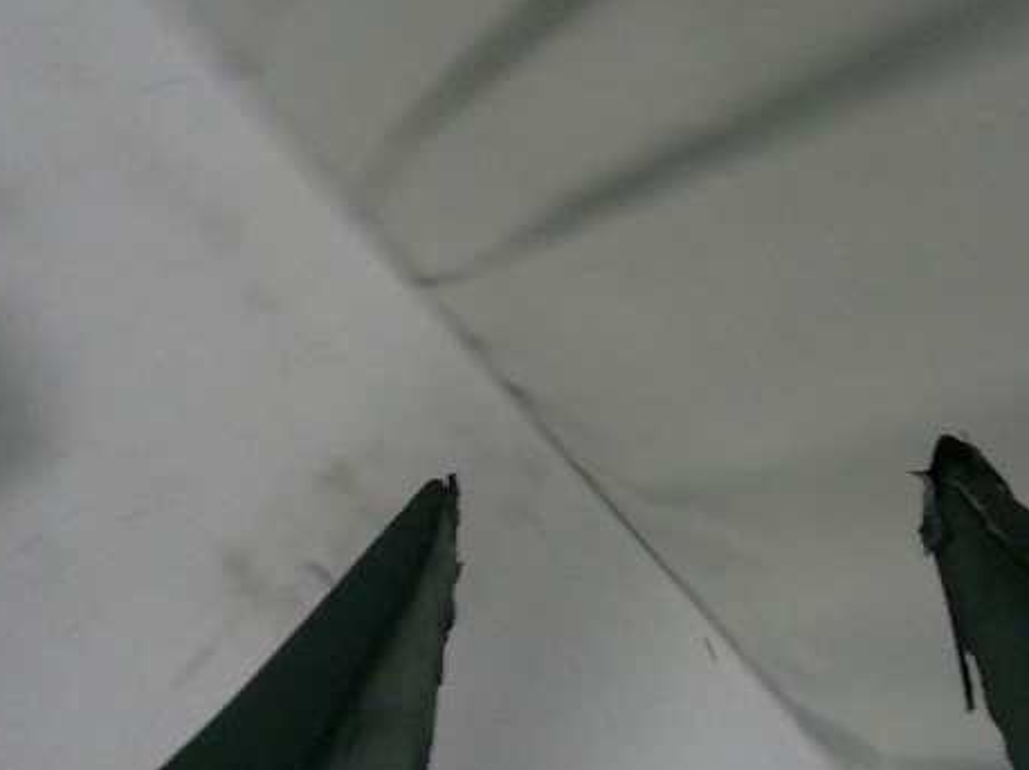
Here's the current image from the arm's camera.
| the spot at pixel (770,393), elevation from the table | 0.141 metres. |
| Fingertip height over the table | 0.279 metres. |
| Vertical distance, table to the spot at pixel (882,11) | 0.254 metres. |
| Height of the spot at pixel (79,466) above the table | 0.000 metres. |
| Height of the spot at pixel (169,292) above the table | 0.000 metres. |
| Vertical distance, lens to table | 0.352 metres. |
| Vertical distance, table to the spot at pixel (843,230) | 0.208 metres. |
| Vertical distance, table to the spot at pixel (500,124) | 0.088 metres. |
